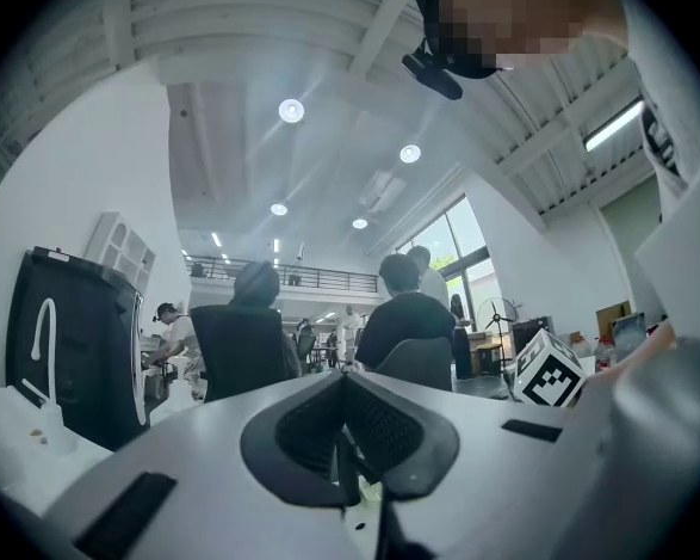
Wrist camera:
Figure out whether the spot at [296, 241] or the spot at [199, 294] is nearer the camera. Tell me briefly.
Going with the spot at [199, 294].
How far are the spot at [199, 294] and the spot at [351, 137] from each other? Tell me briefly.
Roughly 6.21 meters.
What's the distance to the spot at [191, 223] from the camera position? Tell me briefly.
It's about 4.98 meters away.
